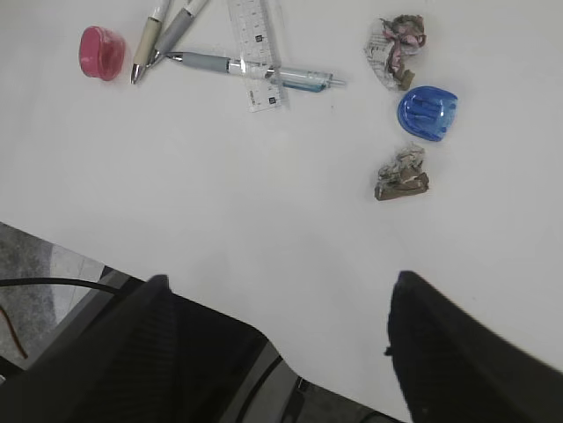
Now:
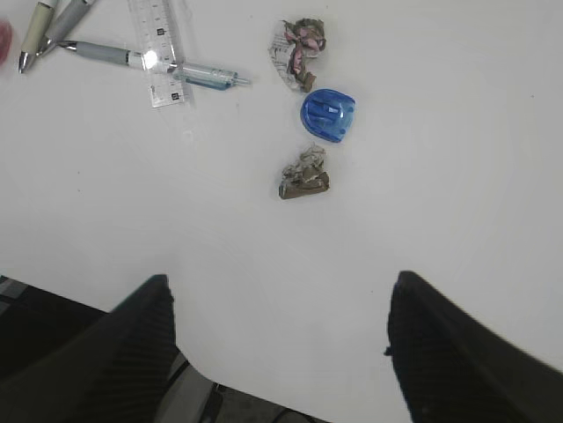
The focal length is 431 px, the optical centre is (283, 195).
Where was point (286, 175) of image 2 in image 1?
[382, 176]
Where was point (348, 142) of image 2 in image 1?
[449, 140]
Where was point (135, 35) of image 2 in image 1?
[234, 43]
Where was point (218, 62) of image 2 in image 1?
[313, 64]
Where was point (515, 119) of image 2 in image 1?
out of view
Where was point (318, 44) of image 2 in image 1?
[418, 40]
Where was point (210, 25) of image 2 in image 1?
[306, 29]
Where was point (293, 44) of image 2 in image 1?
[392, 42]
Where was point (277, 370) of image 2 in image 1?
[372, 375]
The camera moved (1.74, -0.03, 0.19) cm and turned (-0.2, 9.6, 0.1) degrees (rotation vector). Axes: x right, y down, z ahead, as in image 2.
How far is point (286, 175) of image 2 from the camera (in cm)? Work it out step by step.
Same point in image 1: (382, 176)
Lens distortion: small
With the camera's turn undone = (382, 176) rotated by (0.2, -9.6, -0.1) degrees = (308, 175)
Shift in x = 308 - 286 = 22 px
Pixels from centre = 308 - 283 = 25 px
Depth = (focal length * move right - pixels from centre * move ahead) / shift = (431 * 1.74 - 25 * 0.19) / 22 = (749.94 - 4.75) / 22 = 745.19 / 22 = 33.9 cm
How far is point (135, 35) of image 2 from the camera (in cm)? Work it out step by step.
Same point in image 1: (234, 43)
Lens distortion: small
With the camera's turn undone = (234, 43) rotated by (0.2, -9.6, -0.1) degrees = (158, 36)
Shift in x = 158 - 135 = 23 px
Pixels from centre = 158 - 283 = -125 px
Depth = (focal length * move right - pixels from centre * move ahead) / shift = (431 * 1.74 - (-125) * 0.19) / 23 = (749.94 - (-23.75)) / 23 = 773.69 / 23 = 33.6 cm
